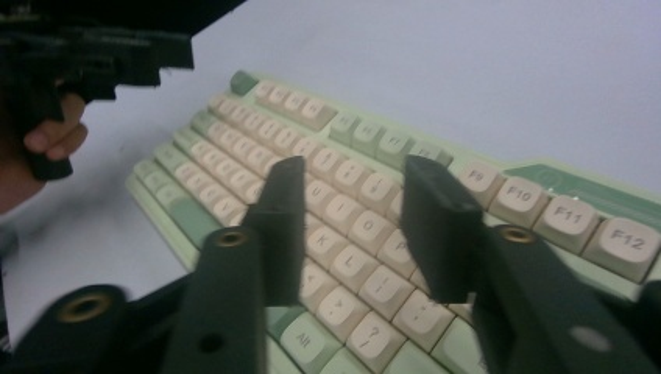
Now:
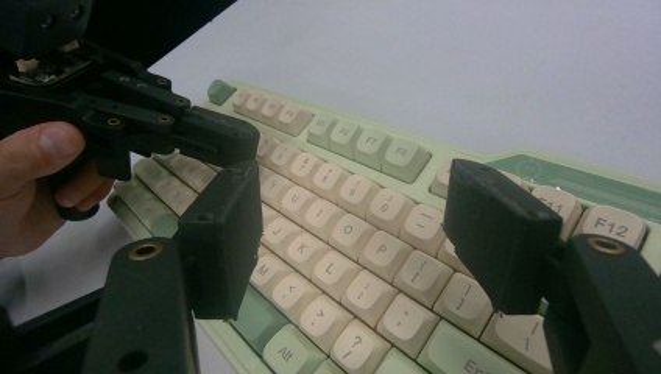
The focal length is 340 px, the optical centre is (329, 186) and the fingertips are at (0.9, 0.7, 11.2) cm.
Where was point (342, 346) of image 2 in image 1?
[359, 336]
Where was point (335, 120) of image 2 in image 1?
[359, 119]
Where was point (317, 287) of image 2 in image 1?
[335, 278]
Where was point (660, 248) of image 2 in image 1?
out of view
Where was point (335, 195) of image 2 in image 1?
[357, 191]
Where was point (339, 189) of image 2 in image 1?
[360, 186]
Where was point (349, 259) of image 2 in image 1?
[368, 254]
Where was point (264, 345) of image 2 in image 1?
[282, 330]
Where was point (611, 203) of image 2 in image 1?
[630, 216]
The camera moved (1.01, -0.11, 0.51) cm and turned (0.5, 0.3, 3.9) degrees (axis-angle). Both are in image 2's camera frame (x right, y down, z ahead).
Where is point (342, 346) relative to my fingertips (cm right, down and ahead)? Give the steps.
In image 1: (359, 336)
Lens distortion: small
With the camera's turn undone = (359, 336) rotated by (-0.5, -0.3, -3.9) degrees = (368, 337)
Disparity in x = 368 − 342 = 26 px
Pixels from centre = 368 − 329 = 39 px
Depth = (focal length × move right − pixels from centre × move ahead) ÷ disparity = (340 × 1.01 − 39 × 0.51) ÷ 26 = (343.4 − 19.89) ÷ 26 = 323.51 ÷ 26 = 12.4 cm
Right of the camera = (x − centre x) × depth ÷ focal length = (342 − 329) × 12.4 ÷ 340 = 0.5 cm
Down from the camera = (y − centre y) × depth ÷ focal length = (346 − 186) × 12.4 ÷ 340 = 5.8 cm
Offset = (right, down, depth) − fingertips = (0.5, 5.8, 12.4) − (0.9, 0.7, 11.2) = (-0.4, 5.1, 1.2) cm
Between the fingers? no
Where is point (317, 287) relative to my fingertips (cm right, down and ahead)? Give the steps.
In image 1: (335, 278)
Lens distortion: small
With the camera's turn undone = (335, 278) rotated by (-0.5, -0.3, -3.9) degrees = (340, 281)
Disparity in x = 340 − 317 = 23 px
Pixels from centre = 340 − 329 = 11 px
Depth = (focal length × move right − pixels from centre × move ahead) ÷ disparity = (340 × 1.01 − 11 × 0.51) ÷ 23 = (343.4 − 5.61) ÷ 23 = 337.79 ÷ 23 = 14.7 cm
Right of the camera = (x − centre x) × depth ÷ focal length = (317 − 329) × 14.7 ÷ 340 = -0.5 cm
Down from the camera = (y − centre y) × depth ÷ focal length = (287 − 186) × 14.7 ÷ 340 = 4.4 cm
Offset = (right, down, depth) − fingertips = (-0.5, 4.4, 14.7) − (0.9, 0.7, 11.2) = (-1.4, 3.7, 3.5) cm
Between the fingers? no
